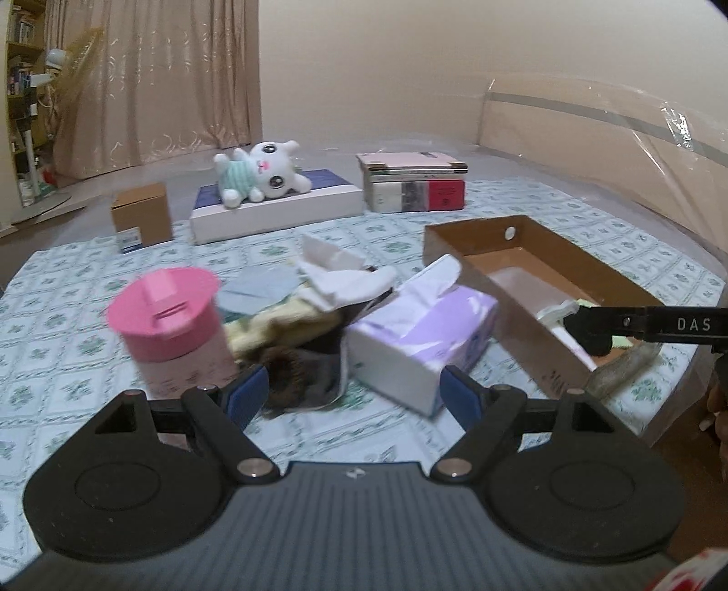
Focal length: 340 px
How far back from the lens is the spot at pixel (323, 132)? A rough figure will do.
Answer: about 1.47 m
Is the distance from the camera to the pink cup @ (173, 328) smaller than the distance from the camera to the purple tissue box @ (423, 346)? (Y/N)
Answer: Y
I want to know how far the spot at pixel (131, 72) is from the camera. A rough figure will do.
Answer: about 1.46 m
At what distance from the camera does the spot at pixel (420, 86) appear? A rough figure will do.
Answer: about 1.52 m
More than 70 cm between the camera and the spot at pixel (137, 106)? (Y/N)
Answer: Y
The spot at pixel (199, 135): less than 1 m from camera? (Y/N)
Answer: N
